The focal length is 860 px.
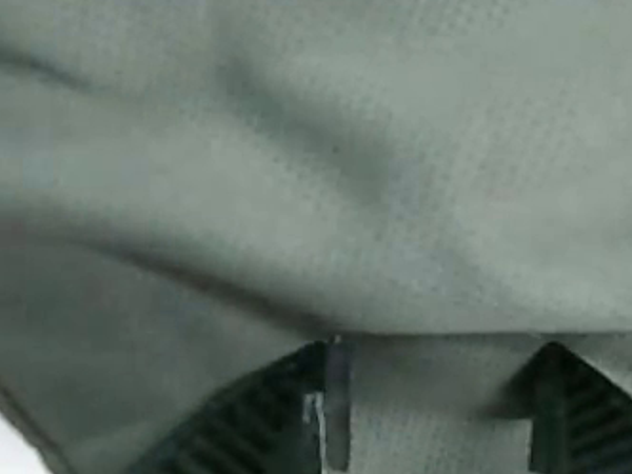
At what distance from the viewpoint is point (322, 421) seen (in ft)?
0.386

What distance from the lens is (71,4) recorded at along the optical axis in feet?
0.382

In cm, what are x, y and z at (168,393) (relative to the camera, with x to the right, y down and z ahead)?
(-2.2, 2.3, 13.0)

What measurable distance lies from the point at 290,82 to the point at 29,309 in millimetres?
50

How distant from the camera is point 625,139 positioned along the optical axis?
0.118 metres

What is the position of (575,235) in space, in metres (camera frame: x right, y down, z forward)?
(0.037, 0.000, 0.119)

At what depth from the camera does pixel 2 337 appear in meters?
0.131

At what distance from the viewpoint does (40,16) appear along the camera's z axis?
11.7cm

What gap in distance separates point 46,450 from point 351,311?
5.2 centimetres

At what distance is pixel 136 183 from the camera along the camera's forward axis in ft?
0.393

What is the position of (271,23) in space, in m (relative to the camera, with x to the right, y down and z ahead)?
(-0.006, -0.028, 0.116)

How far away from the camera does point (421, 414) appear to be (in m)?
0.132

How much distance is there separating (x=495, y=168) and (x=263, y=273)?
0.035 metres

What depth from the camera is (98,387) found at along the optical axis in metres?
0.131

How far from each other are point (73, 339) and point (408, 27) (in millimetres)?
66

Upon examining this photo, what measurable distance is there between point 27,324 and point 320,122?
0.172ft

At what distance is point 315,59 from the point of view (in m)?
0.115
